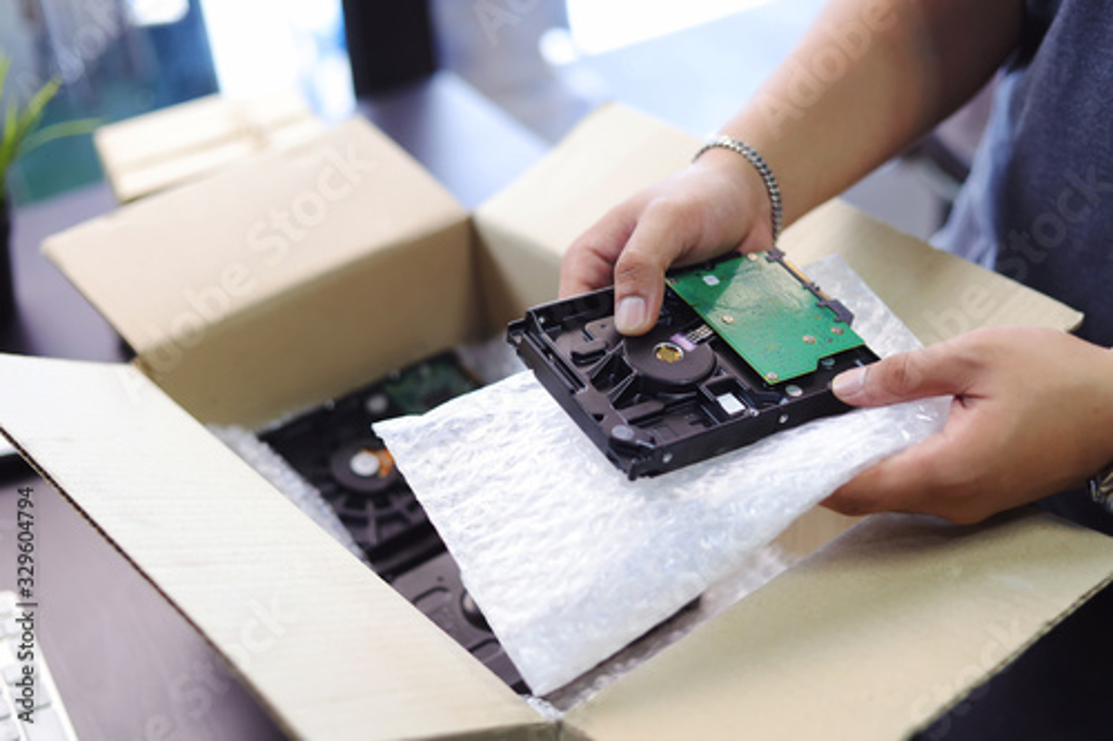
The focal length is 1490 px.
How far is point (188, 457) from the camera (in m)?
0.75
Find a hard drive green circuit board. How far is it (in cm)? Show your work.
Pixel: (769, 312)
Edges: (675, 274), (864, 343)
Span in pixels = sqrt((864 - 675)^2 + (343 - 274)^2) = 201 px
Actual span ≈ 10.6 cm
Distance from the camera = focal length * actual span / span in pixels = 1490 * 10.6 / 201 = 78.6 cm
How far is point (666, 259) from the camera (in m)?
0.80
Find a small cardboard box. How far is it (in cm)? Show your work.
Pixel: (199, 141)
Edges: (101, 163), (312, 112)
Span in pixels = sqrt((312 - 101)^2 + (163 - 112)^2) = 217 px
Actual span ≈ 16.1 cm
Distance from the camera = focal length * actual span / span in pixels = 1490 * 16.1 / 217 = 110.5 cm
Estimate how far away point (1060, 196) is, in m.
0.86
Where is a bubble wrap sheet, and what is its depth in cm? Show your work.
Pixel: (613, 526)
Edges: (452, 552), (942, 415)
Span in pixels = sqrt((942 - 452)^2 + (552 - 415)^2) = 509 px
Actual span ≈ 24.4 cm
Distance from the camera = focal length * actual span / span in pixels = 1490 * 24.4 / 509 = 71.4 cm
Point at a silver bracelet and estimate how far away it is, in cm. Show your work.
Pixel: (760, 170)
Edges: (722, 136), (780, 236)
Span in pixels = sqrt((780 - 722)^2 + (236 - 136)^2) = 116 px
Actual span ≈ 6.8 cm
Distance from the camera = focal length * actual span / span in pixels = 1490 * 6.8 / 116 = 87.3 cm
